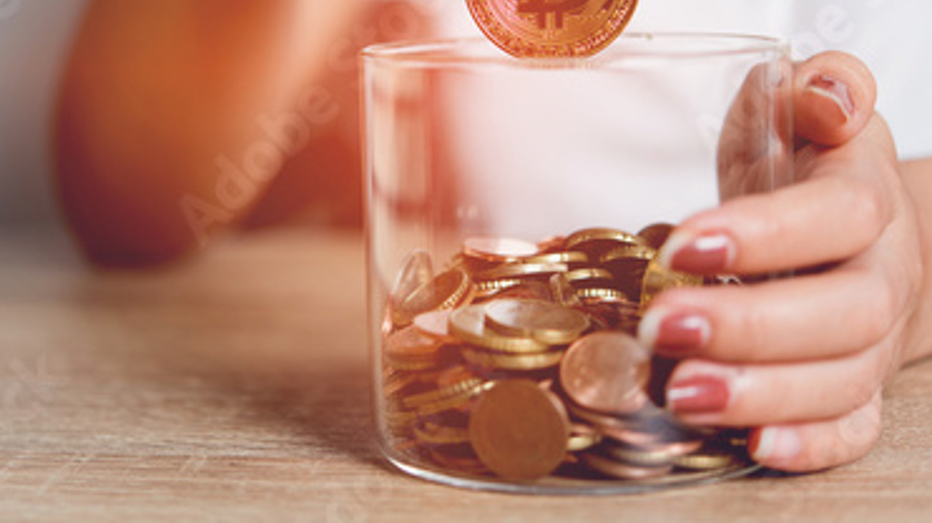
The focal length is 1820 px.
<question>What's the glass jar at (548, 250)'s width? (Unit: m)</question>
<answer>About 0.109 m, judging by the image.</answer>
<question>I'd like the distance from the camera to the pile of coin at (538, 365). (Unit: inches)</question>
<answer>Depth: 14.9 in.</answer>
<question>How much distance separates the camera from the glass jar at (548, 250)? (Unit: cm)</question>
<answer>It's 41.2 cm away.</answer>
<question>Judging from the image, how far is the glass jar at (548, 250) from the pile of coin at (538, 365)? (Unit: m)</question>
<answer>I get 0.039 m.</answer>
